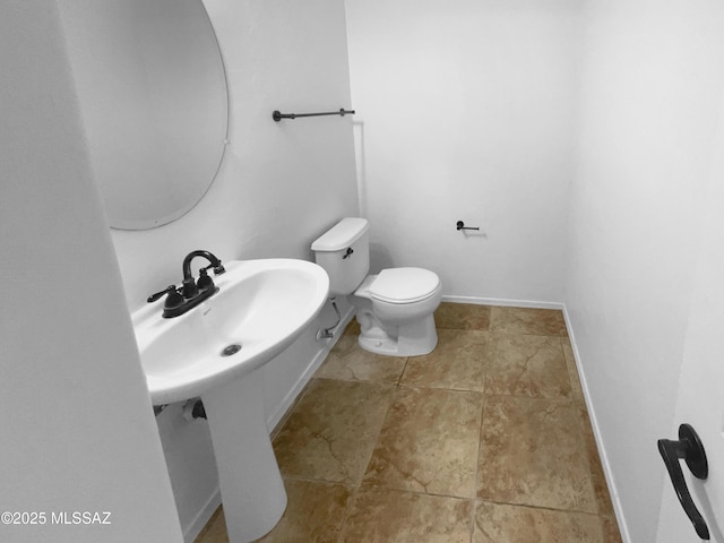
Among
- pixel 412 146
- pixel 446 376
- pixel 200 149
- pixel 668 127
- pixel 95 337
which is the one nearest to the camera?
pixel 95 337

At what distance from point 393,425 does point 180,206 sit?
131cm

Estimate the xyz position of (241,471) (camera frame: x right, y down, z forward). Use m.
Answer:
(-0.39, 0.65, 1.56)

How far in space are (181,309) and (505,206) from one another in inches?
86.9

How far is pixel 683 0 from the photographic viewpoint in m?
1.07

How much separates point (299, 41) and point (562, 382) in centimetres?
210

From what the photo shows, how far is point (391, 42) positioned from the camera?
2844 millimetres

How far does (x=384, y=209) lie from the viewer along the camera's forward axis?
10.5ft

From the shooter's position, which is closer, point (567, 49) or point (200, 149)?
point (200, 149)

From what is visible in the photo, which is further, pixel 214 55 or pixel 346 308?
pixel 346 308

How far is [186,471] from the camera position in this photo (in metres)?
1.60

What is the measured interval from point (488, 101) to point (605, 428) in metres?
1.89

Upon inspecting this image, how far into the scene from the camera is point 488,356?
266 cm

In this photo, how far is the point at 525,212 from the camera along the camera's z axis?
2971 millimetres

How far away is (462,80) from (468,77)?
42 mm

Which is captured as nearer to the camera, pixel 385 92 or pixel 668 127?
pixel 668 127

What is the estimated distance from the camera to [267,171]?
2.04 meters

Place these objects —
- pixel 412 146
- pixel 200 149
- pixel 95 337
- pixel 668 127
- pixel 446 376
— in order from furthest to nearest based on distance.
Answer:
1. pixel 412 146
2. pixel 446 376
3. pixel 200 149
4. pixel 668 127
5. pixel 95 337

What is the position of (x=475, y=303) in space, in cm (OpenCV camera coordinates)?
(78, 22, 329)

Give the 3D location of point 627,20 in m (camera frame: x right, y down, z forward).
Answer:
(0.88, -0.83, 1.58)

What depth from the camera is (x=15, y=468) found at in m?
0.38

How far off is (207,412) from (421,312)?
1364mm

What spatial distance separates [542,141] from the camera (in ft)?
9.21
